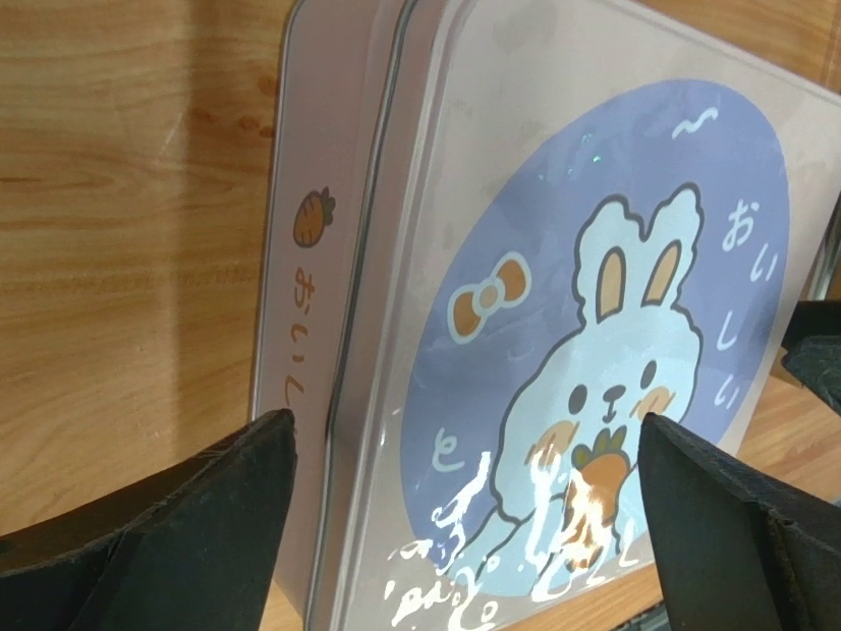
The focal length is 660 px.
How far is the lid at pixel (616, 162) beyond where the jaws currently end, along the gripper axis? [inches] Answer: About 2 inches
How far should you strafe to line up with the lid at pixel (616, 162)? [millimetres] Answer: Right by 36 millimetres
